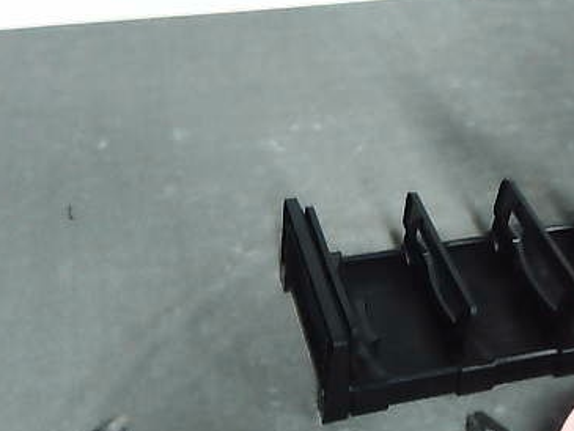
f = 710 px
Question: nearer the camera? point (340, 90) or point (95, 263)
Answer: point (95, 263)

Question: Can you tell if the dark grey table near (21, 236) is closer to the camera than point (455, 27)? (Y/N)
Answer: Y

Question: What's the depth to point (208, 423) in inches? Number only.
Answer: 16.7

